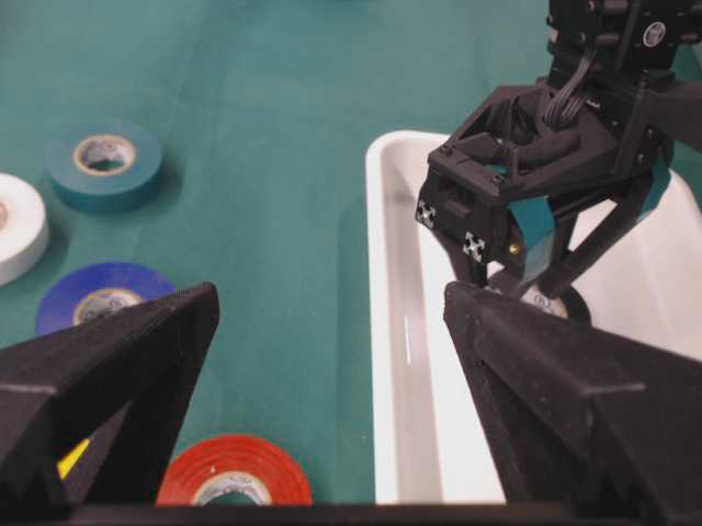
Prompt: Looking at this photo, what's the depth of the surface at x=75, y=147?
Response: Roughly 0.439m.

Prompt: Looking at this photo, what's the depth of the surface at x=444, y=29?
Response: Roughly 0.625m.

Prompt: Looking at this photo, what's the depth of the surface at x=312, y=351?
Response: Roughly 0.396m.

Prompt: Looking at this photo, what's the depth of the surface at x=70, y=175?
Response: Roughly 0.424m.

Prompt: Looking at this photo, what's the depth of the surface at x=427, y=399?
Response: Roughly 0.387m.

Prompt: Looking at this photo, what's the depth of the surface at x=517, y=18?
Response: Roughly 0.656m.

